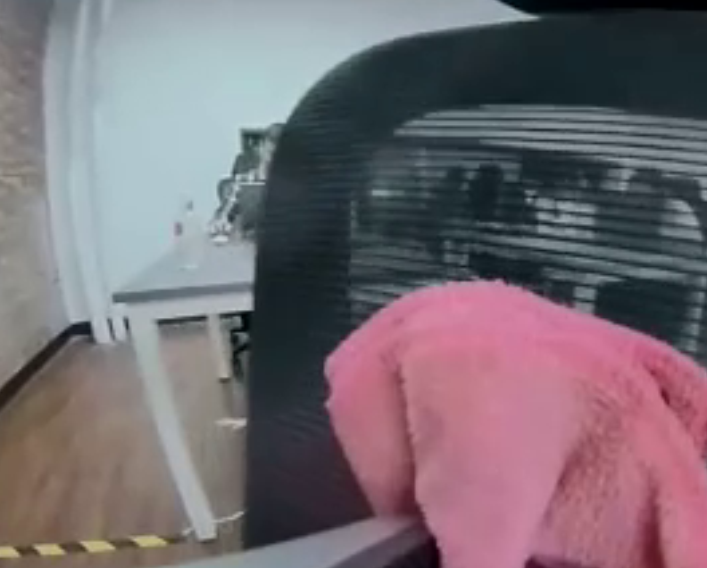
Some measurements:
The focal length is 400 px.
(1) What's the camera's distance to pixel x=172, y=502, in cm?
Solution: 124.3 cm
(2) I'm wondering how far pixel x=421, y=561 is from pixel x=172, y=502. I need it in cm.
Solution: 147.3 cm
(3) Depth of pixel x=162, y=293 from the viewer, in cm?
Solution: 90.3 cm
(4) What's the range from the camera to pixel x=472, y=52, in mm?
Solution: 156 mm
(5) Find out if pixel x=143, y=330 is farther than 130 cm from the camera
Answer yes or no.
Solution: no
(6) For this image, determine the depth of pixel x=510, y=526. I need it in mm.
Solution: 74 mm
